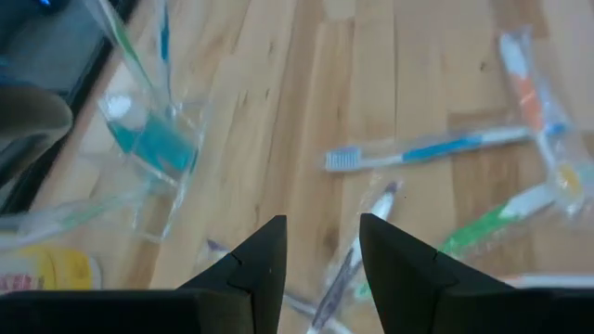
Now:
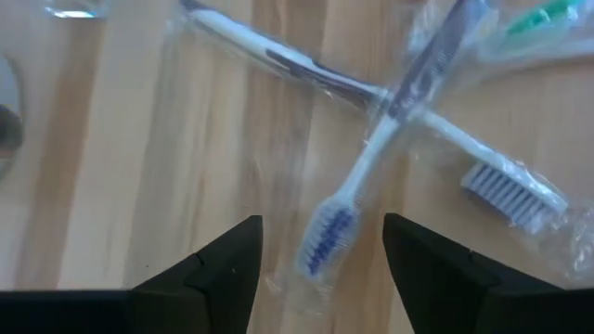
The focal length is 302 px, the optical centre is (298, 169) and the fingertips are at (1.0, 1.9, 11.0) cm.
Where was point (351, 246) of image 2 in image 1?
out of view
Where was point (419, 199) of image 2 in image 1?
out of view
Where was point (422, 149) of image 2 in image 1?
out of view
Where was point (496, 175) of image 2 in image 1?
out of view
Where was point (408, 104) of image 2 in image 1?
[324, 317]
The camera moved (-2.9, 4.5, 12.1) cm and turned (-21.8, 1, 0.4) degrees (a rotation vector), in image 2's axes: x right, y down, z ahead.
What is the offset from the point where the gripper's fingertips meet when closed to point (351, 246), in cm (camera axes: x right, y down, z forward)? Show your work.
Same point in image 1: out of view, so can't triangulate
Depth: about 12.6 cm
Right of the camera = (x - centre x) * depth / focal length = (351 - 298) * 12.6 / 302 = 2.2 cm
Down from the camera = (y - centre y) * depth / focal length = (246 - 169) * 12.6 / 302 = 3.2 cm
From the fingertips = (right, down, depth) - fingertips = (2.2, 3.2, 12.6) - (1.0, 1.9, 11.0) = (1.2, 1.3, 1.6) cm
Would closing now pinch that exact spot? maybe
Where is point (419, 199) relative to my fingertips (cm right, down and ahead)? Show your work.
Same point in image 1: out of view, so can't triangulate
Depth: about 12.0 cm
Right of the camera = (x - centre x) * depth / focal length = (419 - 298) * 12.0 / 302 = 4.8 cm
Down from the camera = (y - centre y) * depth / focal length = (199 - 169) * 12.0 / 302 = 1.2 cm
From the fingertips = (right, down, depth) - fingertips = (4.8, 1.2, 12.0) - (1.0, 1.9, 11.0) = (3.8, -0.7, 1.0) cm
Would closing now pinch that exact spot? maybe
